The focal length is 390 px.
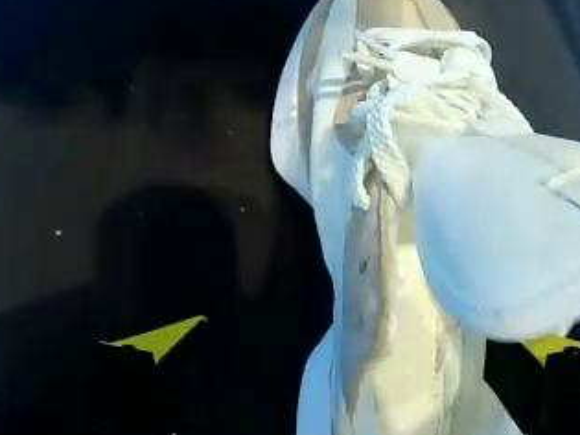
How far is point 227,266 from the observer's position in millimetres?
193

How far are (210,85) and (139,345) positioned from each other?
0.153 meters

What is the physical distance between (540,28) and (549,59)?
0.102ft

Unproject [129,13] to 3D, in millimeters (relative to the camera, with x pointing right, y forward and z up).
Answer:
(-100, 194, 115)

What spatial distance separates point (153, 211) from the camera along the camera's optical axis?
0.190 metres

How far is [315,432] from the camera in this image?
0.186 m

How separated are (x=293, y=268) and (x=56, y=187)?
13.4 cm

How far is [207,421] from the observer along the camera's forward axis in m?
0.183

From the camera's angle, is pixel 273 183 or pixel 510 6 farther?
pixel 510 6

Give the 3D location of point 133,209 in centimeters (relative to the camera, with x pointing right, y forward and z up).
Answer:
(-8.0, 18.8, 0.3)

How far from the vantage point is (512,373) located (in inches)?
3.19

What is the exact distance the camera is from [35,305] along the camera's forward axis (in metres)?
0.174

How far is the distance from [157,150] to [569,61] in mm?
329

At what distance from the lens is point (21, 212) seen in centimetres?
17.6

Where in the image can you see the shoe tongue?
[542, 223]

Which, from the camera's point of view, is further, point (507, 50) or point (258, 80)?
point (507, 50)

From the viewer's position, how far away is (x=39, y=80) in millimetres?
182
